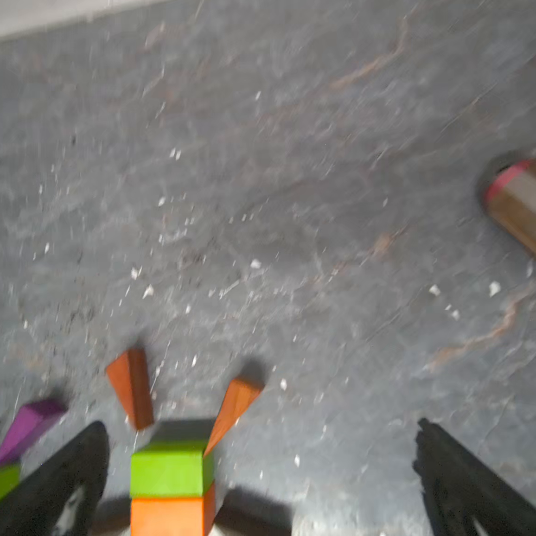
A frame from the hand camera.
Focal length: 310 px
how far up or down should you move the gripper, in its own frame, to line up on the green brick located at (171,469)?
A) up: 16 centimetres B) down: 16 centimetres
B) down: 16 centimetres
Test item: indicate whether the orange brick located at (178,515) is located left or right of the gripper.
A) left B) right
A) left
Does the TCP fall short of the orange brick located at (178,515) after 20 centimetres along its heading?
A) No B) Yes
A) No
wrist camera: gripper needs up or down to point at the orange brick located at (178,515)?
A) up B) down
B) down
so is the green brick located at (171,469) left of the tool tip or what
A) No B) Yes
B) Yes
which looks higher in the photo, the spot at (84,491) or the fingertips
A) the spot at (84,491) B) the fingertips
B) the fingertips
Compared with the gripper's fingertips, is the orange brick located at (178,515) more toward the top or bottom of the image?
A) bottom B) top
A) bottom
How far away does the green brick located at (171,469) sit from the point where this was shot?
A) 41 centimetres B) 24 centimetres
B) 24 centimetres
